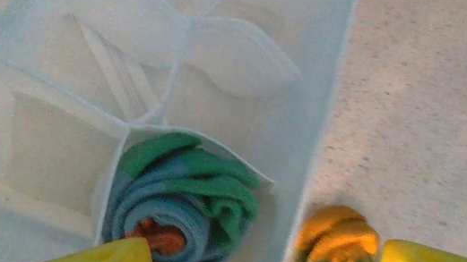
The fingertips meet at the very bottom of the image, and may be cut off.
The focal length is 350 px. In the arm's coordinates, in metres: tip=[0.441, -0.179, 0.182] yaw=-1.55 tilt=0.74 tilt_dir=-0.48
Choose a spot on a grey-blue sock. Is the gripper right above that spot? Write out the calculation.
Grey-blue sock: at (184, 207)
Spot straight below the gripper: (204, 230)
Gap right in the image ≈ -0.009 m
Gap up in the image ≈ 0.010 m
Image right, in the arm's axes = (cos(yaw), sin(yaw)) = (cos(-1.55), sin(-1.55)) = (0.021, -1.000)
Image up, in the arm's axes = (-sin(yaw), cos(yaw)) = (1.000, 0.021)
Move = gap right × image right + gap up × image up = -0.009 × (0.021, -1.000) + 0.010 × (1.000, 0.021) = (0.010, 0.009) m
Target = tip + move = (0.441, -0.179) + (0.010, 0.009) = (0.451, -0.170) m
Distance to move = √(0.010² + 0.009²) = 0.013 m
Lined up (within 0.02 m)? 0.013 < 0.02, so yes
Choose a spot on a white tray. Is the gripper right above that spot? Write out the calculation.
White tray: at (328, 94)
Spot straight below the gripper: (204, 230)
Gap right in the image ≈ 0.064 m
Gap up in the image ≈ 0.068 m
Image right, in the arm's axes = (cos(yaw), sin(yaw)) = (cos(-1.55), sin(-1.55)) = (0.021, -1.000)
Image up, in the arm's axes = (-sin(yaw), cos(yaw)) = (1.000, 0.021)
Move = gap right × image right + gap up × image up = 0.064 × (0.021, -1.000) + 0.068 × (1.000, 0.021) = (0.069, -0.063) m
Target = tip + move = (0.441, -0.179) + (0.069, -0.063) = (0.510, -0.242) m
Distance to move = √(0.069² + (-0.063)²) = 0.093 m
Lined up (within 0.02 m)? 0.093 ≥ 0.02, so no
